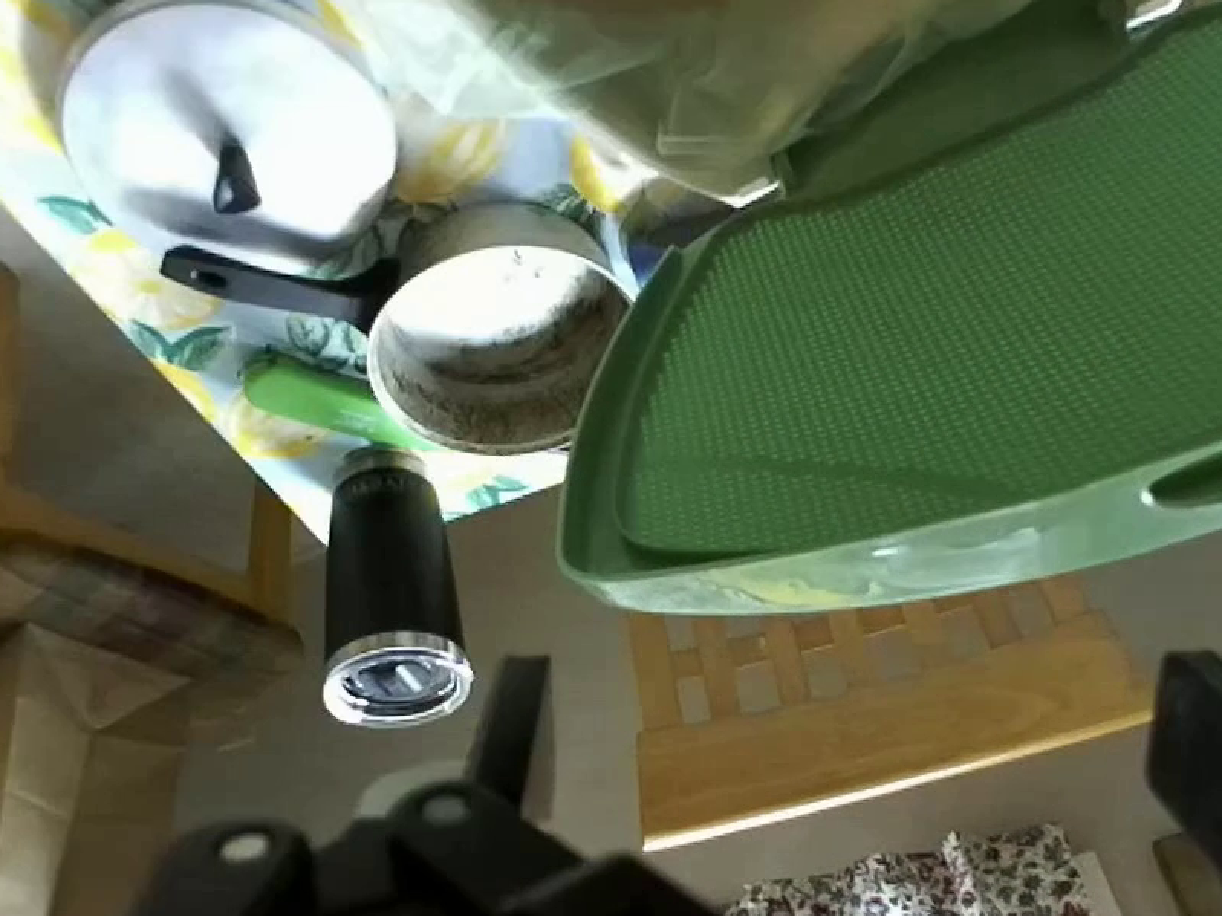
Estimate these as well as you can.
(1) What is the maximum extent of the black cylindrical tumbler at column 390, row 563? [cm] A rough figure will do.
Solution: Roughly 19cm at its longest.
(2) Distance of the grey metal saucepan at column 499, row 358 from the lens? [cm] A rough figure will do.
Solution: Its depth is about 73cm.
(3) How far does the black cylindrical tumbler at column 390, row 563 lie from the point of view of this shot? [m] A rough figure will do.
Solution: Close to 0.72m.
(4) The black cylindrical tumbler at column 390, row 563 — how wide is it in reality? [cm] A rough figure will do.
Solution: Maybe 8cm.
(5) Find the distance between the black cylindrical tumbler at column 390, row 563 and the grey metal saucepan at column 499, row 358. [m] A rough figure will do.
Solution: Just about 0.15m.
